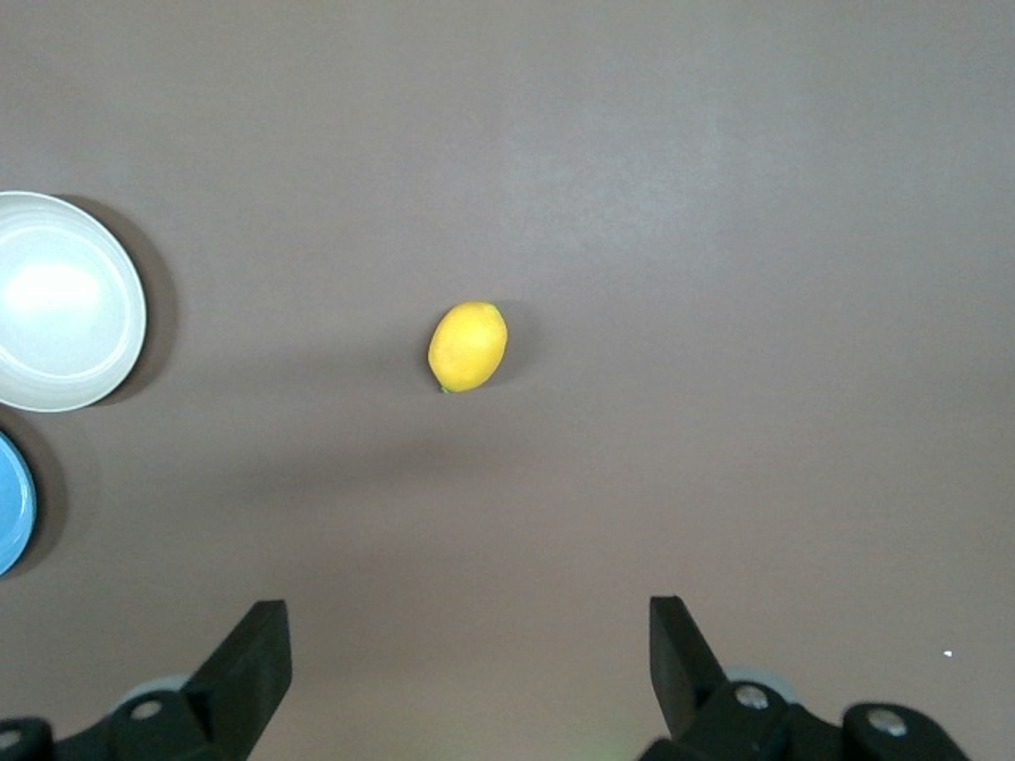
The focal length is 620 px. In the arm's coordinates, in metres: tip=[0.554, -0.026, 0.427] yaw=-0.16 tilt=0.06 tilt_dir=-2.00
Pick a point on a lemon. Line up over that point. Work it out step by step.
Lemon: at (470, 336)
Where the gripper would land: (503, 366)
Offset right in the picture ≈ -0.027 m
Offset up in the picture ≈ 0.034 m
Picture right, in the arm's axes = (cos(yaw), sin(yaw)) = (cos(-0.16), sin(-0.16)) = (0.987, -0.159)
Picture up, in the arm's axes = (-sin(yaw), cos(yaw)) = (0.159, 0.987)
Move = offset right · picture right + offset up · picture up = -0.027 · (0.987, -0.159) + 0.034 · (0.159, 0.987) = (-0.021, 0.038) m
Target = tip + move = (0.554, -0.026) + (-0.021, 0.038) = (0.533, 0.012) m
Length of the move = √((-0.021)² + 0.038²) = 0.043 m
Already lined up (within 0.02 m)? 0.043 ≥ 0.02, so no
